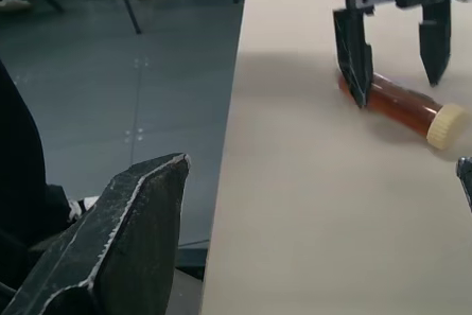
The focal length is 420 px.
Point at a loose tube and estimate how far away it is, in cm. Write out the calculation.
Location: (404, 104)
Edges: (369, 96), (461, 132)
Span in the image = √((461 − 369)² + (132 − 96)²) = 99 px
Physical span ≈ 7.0 cm
Distance = focal length × physical span / span in the image = 420 × 7.0 / 99 = 29.7 cm
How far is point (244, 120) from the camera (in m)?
0.324
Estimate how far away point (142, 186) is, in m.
0.073
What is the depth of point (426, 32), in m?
0.316
